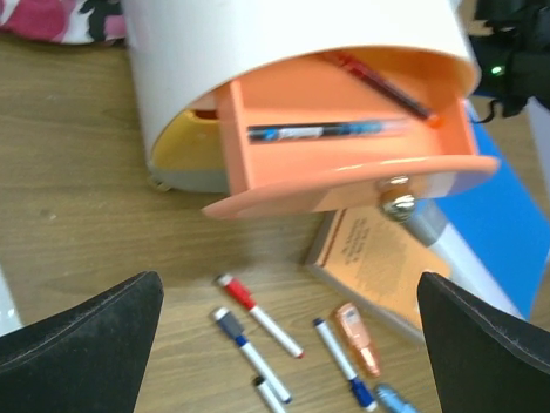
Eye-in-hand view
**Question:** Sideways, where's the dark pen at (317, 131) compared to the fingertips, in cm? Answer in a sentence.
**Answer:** Compared with the fingertips, the dark pen at (317, 131) sits off to the side by 1.2 centimeters right.

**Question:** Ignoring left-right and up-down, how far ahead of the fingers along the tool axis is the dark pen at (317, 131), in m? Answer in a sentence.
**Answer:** The gripper's remaining advance to be level with the dark pen at (317, 131) is 0.146 meters.

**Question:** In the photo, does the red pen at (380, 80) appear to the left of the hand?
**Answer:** no

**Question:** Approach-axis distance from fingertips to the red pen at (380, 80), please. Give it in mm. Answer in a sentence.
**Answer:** The forward offset of the red pen at (380, 80) from the gripper's fingertips along the approach axis is 207 millimeters.

